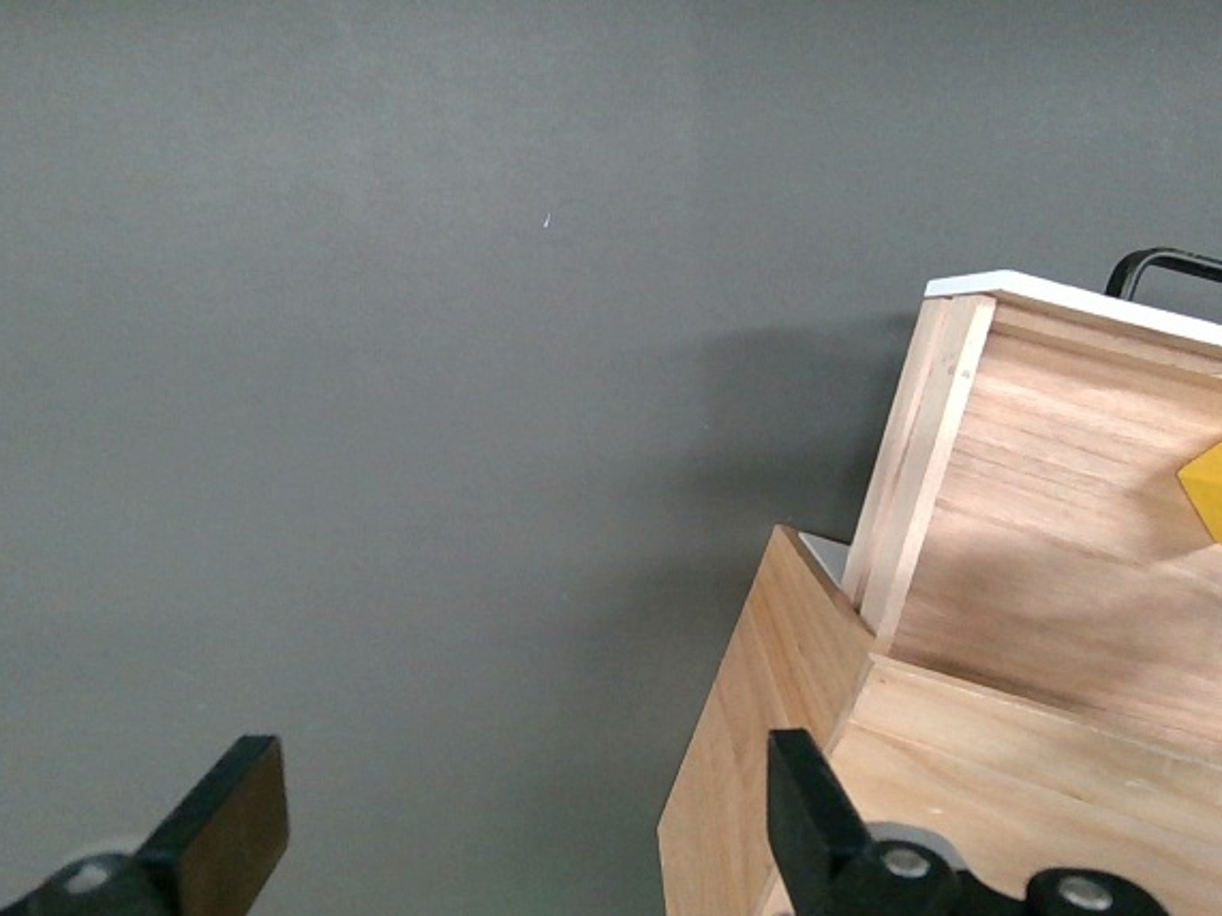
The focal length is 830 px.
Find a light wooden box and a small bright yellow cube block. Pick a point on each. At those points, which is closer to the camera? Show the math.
Light wooden box: pixel (949, 720), depth ≈ 37.1 cm
Small bright yellow cube block: pixel (1220, 480), depth ≈ 41.1 cm
Depths: 37.1 < 41.1
Answer: light wooden box
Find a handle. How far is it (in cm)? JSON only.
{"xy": [1167, 260], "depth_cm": 38.9}
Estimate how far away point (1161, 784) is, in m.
0.38
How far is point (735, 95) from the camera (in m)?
0.51
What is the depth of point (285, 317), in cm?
54.6
